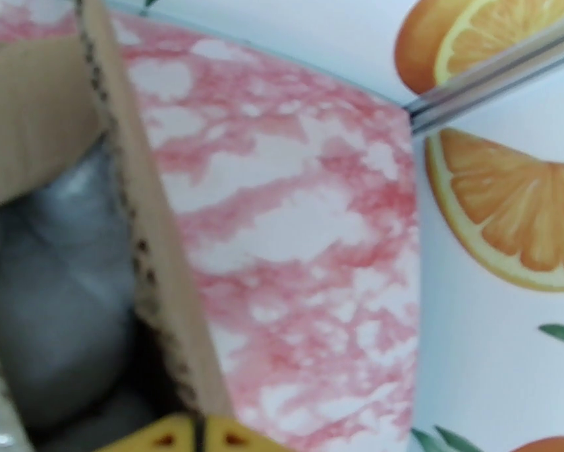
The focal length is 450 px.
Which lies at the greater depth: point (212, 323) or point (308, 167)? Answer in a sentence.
Between point (212, 323) and point (308, 167), the greater distance from the camera belongs to point (308, 167).

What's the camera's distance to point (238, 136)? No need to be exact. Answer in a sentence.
The z-distance from the camera to point (238, 136) is 37 centimetres.

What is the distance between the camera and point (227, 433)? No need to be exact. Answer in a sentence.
From the lens, point (227, 433) is about 8 centimetres away.

